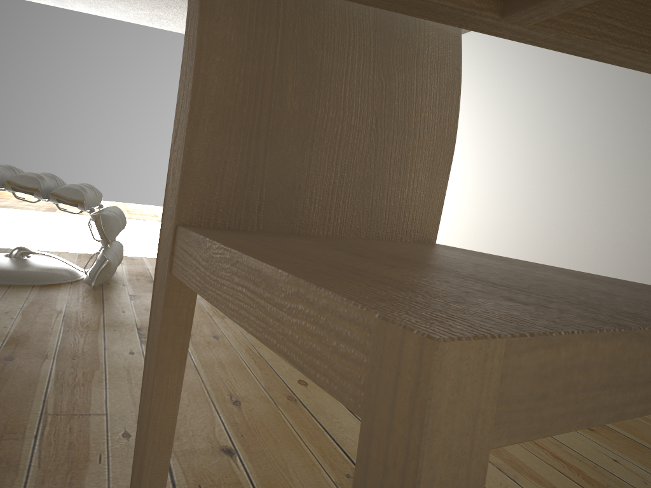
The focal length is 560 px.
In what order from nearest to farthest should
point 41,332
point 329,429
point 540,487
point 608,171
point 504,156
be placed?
1. point 540,487
2. point 329,429
3. point 41,332
4. point 608,171
5. point 504,156

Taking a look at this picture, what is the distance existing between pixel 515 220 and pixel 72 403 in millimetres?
4788

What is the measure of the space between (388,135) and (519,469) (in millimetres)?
774

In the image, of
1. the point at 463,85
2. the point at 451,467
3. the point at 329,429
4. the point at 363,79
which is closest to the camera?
the point at 451,467

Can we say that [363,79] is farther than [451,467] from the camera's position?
Yes

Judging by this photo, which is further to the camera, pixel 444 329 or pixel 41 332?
pixel 41 332

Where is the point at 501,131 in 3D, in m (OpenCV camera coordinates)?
(1.76, -0.96, 5.63)

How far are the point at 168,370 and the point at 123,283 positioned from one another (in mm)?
1944

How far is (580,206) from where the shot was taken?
182 inches

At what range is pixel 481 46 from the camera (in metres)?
6.05

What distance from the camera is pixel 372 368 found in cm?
24

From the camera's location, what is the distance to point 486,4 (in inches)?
16.0

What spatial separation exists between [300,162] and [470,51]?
6.14 m

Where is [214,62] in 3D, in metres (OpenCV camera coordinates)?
(-0.11, -0.16, 0.55)

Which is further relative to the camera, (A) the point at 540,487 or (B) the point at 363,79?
(A) the point at 540,487

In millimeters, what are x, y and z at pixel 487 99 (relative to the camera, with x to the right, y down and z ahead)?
(1690, -1334, 5885)

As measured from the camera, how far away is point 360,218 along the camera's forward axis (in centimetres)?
67

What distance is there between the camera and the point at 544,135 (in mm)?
5072

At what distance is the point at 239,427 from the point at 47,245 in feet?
8.18

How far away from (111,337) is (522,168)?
178 inches

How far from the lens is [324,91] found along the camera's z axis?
61cm

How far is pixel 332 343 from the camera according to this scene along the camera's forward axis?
0.28 m

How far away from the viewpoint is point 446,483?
0.22m
